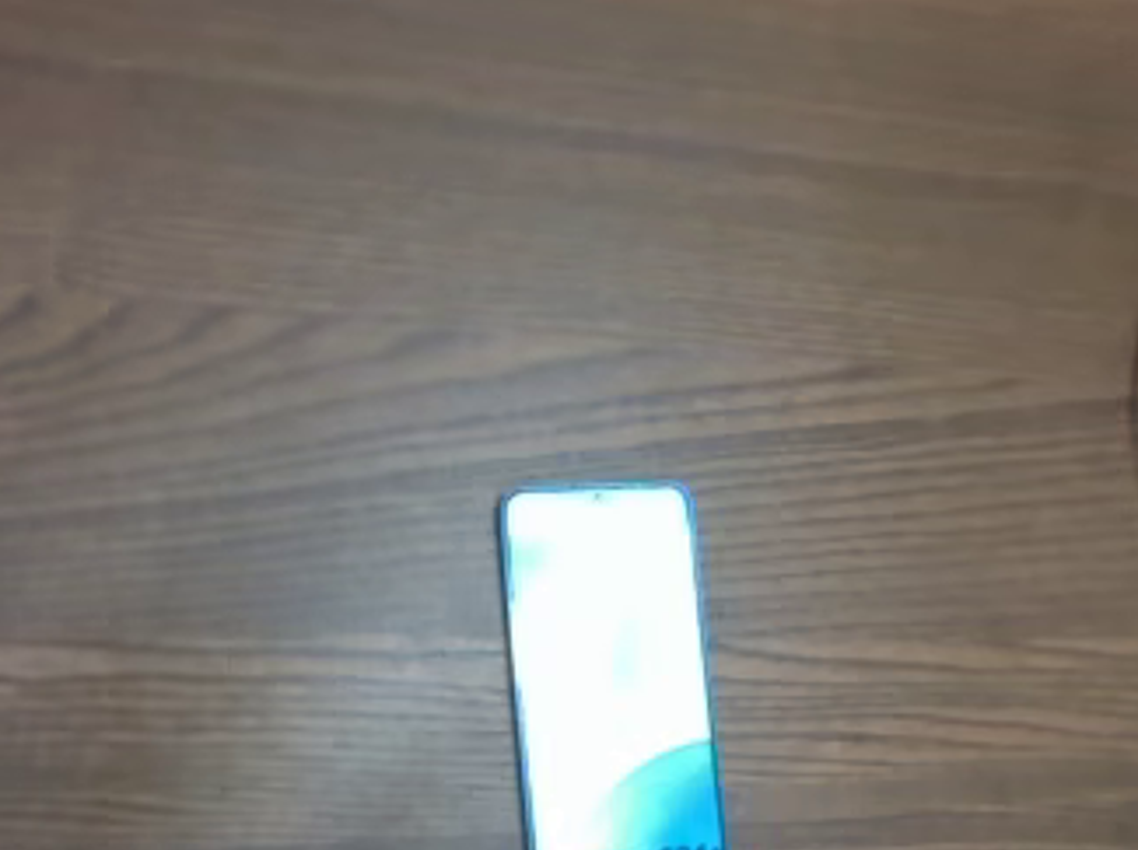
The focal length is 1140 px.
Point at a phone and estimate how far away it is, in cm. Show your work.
Position in the image: (593, 540)
Endpoints: (517, 703), (705, 685)
Apparent size = √((705 − 517)² + (703 − 685)²) = 189 px
Actual size ≈ 7.3 cm
Distance from the camera = focal length × actual size / apparent size = 1140 × 7.3 / 189 = 44.0 cm
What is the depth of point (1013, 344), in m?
0.522
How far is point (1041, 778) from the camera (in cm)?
49.4
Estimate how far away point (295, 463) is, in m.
0.415
